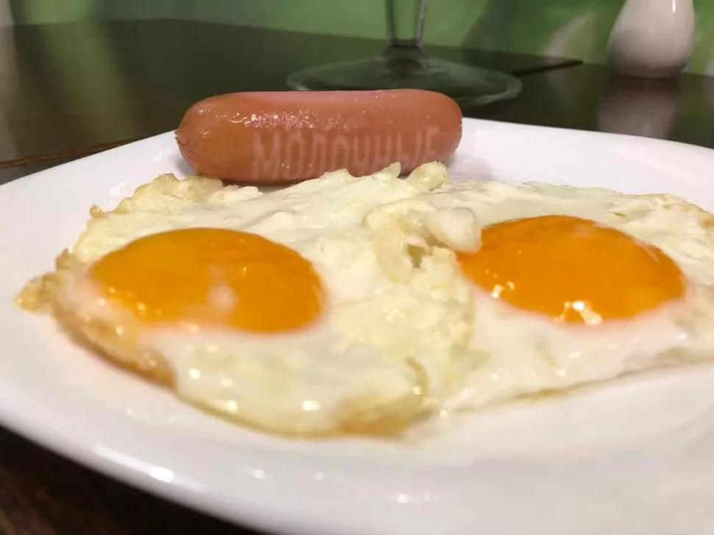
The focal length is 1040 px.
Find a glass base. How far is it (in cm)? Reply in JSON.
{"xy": [411, 78], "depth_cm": 41.3}
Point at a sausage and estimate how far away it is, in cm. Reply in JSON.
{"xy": [317, 133], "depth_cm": 26.8}
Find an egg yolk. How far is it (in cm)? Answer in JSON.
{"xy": [210, 281], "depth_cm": 18.9}
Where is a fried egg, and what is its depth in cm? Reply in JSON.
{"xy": [270, 300], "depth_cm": 18.8}
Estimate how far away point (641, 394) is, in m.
0.184
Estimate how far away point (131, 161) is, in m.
0.274
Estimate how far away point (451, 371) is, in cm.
18.2
